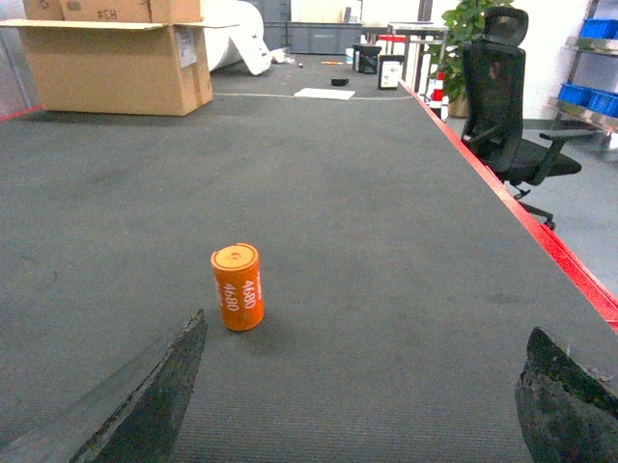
Input: Give a pixel on the orange cap, and its distance along the optical axis in cm.
Output: 237,286, 36.8 centimetres
Input: Locate the black office chair and estimate the distance from the camera (cm).
Output: 508,106, 176.8 centimetres
Input: If I'm looking through this camera, how far away is the surface at 315,367, in cm?
Output: 36.5
